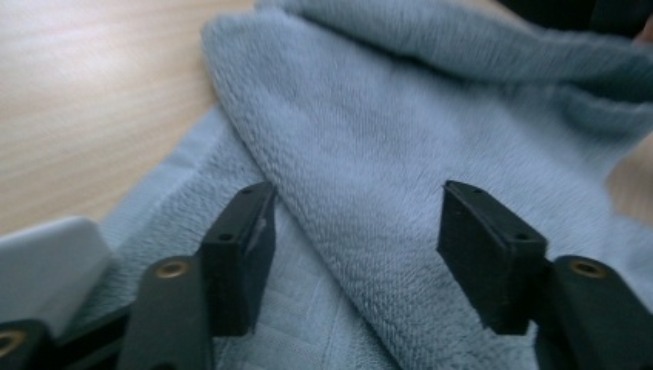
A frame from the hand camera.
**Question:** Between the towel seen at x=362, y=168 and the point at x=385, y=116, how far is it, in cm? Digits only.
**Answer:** 4.5

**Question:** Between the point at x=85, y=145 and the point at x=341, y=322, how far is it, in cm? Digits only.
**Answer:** 13.2

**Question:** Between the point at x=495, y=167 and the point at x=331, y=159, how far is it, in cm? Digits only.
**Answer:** 10.9

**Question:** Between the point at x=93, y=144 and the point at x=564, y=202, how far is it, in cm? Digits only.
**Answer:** 26.0

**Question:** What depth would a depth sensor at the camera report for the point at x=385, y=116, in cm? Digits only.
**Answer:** 19.9

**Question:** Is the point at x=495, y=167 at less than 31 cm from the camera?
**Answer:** yep

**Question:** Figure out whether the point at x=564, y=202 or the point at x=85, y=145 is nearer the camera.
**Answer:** point at x=85, y=145

